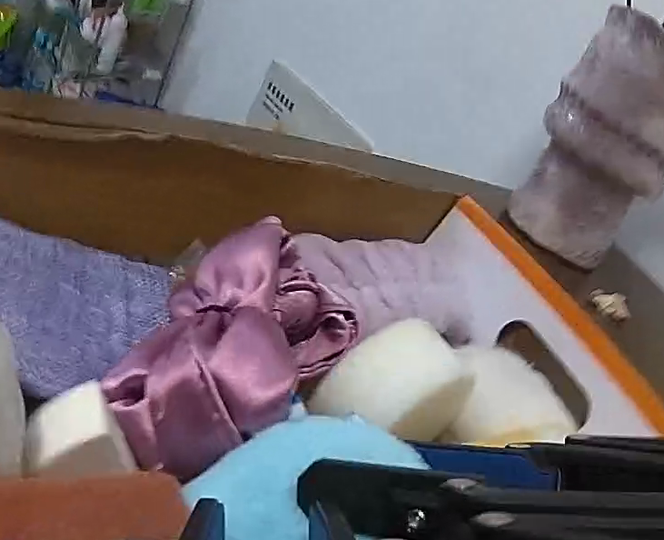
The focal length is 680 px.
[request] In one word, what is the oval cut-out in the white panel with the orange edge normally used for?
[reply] Carrying
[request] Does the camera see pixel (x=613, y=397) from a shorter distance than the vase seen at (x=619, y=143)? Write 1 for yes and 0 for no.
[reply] 1
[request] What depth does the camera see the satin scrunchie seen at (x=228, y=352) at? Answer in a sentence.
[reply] The camera's distance to the satin scrunchie seen at (x=228, y=352) comes out to 20.6 cm.
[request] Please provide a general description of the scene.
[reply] An open box holds an assortment of soft-looking items, including a shiny mauve satin piece, purple textured fabric, and cream, light blue and orange pieces. A mauve, vase-like object stands outside the box against a pale wall, and black gripper parts are visible at the bottom of the view.
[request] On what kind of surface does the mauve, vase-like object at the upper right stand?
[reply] It stands on a flat brown surface beside a pale wall.
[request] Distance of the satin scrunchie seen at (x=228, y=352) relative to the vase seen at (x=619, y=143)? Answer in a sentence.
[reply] From the vase seen at (x=619, y=143) to the satin scrunchie seen at (x=228, y=352) it is 47.4 cm.
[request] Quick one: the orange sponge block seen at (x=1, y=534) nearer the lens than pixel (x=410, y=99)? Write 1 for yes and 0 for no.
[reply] 1
